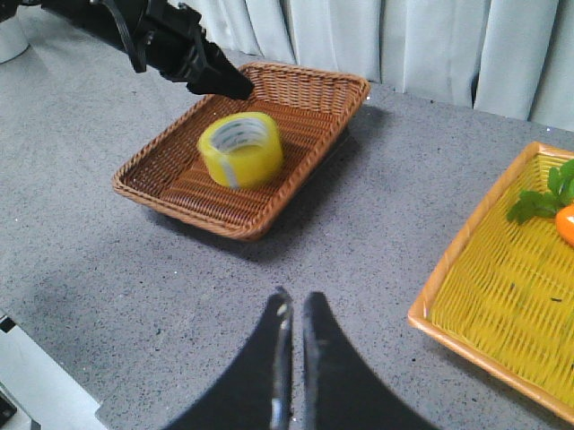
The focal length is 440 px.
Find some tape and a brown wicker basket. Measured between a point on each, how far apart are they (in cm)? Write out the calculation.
Tape: pixel (239, 145), depth ≈ 60.7 cm
Brown wicker basket: pixel (311, 103), depth ≈ 71.3 cm
Gap across the image ≈ 13.3 cm
Depth gap = 71.3 - 60.7 = 10.6 cm
Total distance = √(gap across the image² + depth gap²) = √(13.3² + 10.6²) = 17.0 cm
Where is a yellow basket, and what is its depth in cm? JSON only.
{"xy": [495, 302], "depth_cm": 43.7}
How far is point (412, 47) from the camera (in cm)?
65.9
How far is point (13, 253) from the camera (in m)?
0.61
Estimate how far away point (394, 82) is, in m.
0.75
